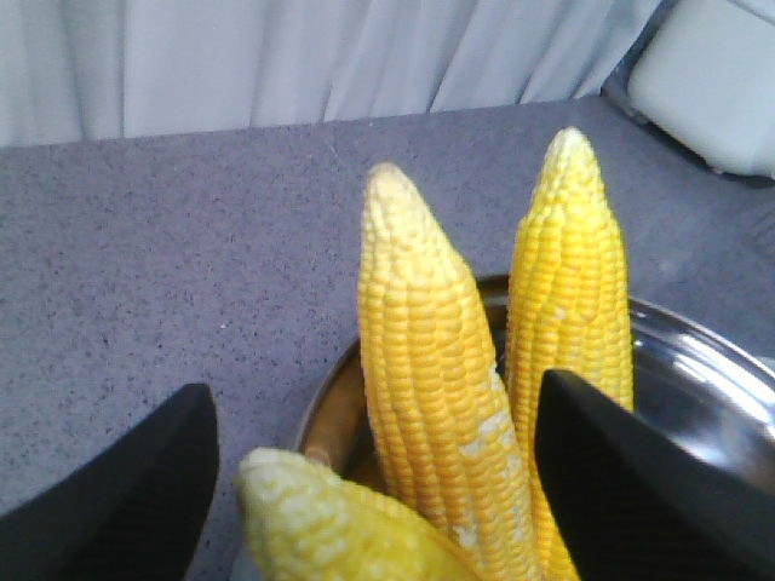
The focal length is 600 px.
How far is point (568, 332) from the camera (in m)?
0.22
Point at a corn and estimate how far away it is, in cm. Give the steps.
Pixel: (437, 400)
Edges: (365, 395), (494, 362)
Size in the image = √((494 - 365)² + (395 - 362)²) = 133 px
Actual size ≈ 4.3 cm
Distance from the camera = focal length × actual size / size in the image = 600 × 4.3 / 133 = 19.4 cm
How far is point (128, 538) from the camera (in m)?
0.08
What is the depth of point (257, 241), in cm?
43.7
